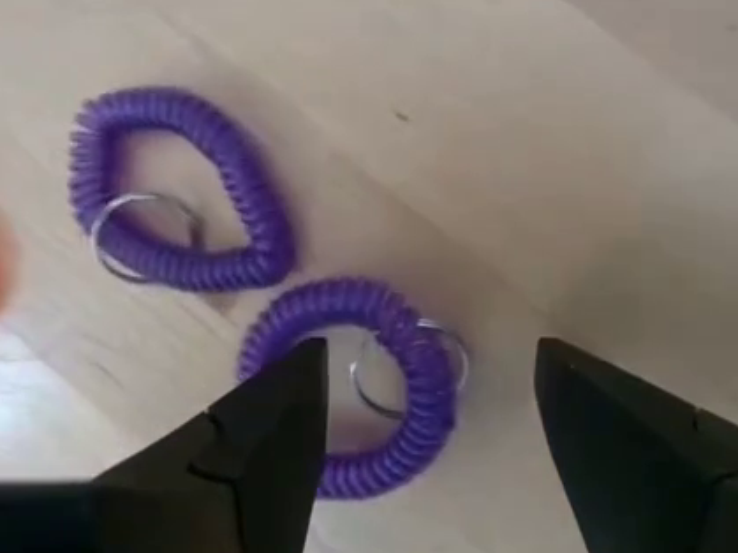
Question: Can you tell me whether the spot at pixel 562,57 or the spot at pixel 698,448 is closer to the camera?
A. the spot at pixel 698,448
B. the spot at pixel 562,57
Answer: A

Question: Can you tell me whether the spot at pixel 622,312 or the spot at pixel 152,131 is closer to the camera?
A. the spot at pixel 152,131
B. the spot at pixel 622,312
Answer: B

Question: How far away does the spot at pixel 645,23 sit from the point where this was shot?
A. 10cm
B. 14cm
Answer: A

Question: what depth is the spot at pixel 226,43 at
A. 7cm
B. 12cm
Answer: B

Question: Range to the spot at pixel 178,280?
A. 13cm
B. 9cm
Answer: A

